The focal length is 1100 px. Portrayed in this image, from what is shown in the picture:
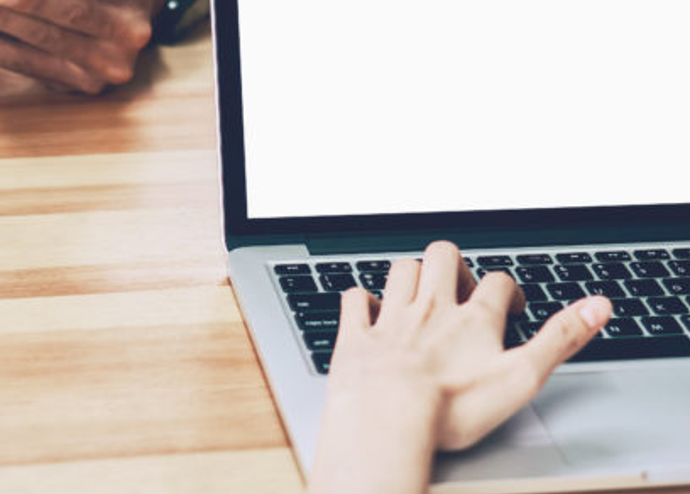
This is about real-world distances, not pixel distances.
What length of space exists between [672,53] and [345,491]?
15.7 inches

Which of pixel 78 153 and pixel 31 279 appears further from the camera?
pixel 78 153

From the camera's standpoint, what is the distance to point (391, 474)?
456 millimetres

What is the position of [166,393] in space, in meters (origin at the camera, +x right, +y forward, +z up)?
(-0.09, 0.55, -0.07)

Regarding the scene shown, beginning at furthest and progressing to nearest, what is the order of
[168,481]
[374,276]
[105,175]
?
[105,175], [374,276], [168,481]

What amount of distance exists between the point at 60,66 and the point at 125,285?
293mm

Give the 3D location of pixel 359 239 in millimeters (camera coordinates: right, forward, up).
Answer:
(8, 661, 5)

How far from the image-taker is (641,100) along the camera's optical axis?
702mm

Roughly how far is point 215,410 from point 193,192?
0.25 m

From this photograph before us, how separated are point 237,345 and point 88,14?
1.25 ft

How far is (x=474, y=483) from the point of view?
48 centimetres

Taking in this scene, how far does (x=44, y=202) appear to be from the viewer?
73 centimetres

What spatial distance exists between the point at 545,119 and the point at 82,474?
0.36m

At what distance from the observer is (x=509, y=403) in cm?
50

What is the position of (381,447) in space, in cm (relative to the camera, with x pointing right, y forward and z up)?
(1, 46, -8)

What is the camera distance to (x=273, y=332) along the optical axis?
0.58 metres

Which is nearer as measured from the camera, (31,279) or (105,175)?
(31,279)

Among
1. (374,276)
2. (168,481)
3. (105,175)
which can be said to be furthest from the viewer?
(105,175)

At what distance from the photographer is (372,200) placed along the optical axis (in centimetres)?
66

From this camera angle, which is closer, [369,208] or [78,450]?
[78,450]

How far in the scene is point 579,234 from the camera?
69cm

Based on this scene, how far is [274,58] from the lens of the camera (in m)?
0.65

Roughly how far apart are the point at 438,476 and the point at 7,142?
0.47 m
